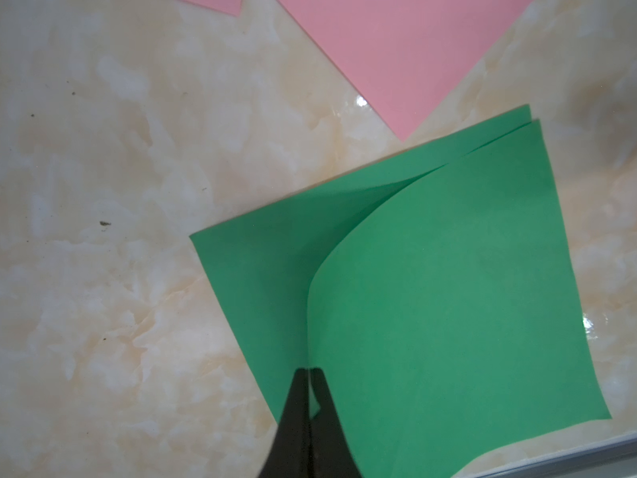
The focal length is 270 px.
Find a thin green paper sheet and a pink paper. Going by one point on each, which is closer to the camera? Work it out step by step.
Thin green paper sheet: at (421, 254), depth ≈ 14.7 cm
Pink paper: at (405, 48), depth ≈ 12.6 cm
Depths: 12.6 < 14.7
Answer: pink paper
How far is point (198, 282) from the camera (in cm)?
15.9
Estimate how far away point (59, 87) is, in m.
0.13
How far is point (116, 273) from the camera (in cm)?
15.9
